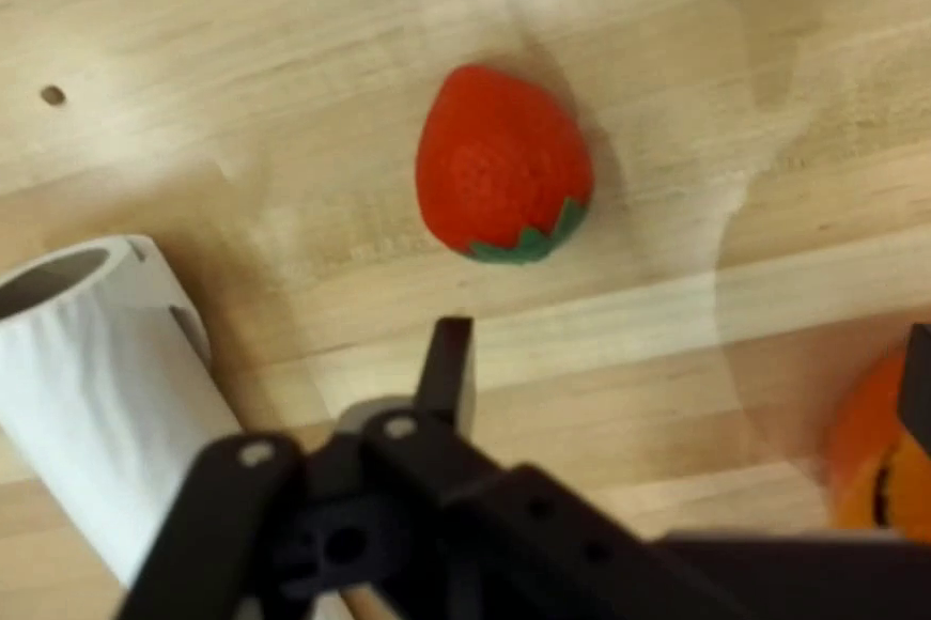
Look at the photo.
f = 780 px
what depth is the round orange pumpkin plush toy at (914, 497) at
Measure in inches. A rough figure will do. 7 in
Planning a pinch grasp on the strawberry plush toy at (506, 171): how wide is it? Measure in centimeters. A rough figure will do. 4 cm
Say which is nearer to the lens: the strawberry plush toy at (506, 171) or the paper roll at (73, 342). the strawberry plush toy
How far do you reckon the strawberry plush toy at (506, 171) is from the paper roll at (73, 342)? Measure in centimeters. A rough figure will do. 13 cm
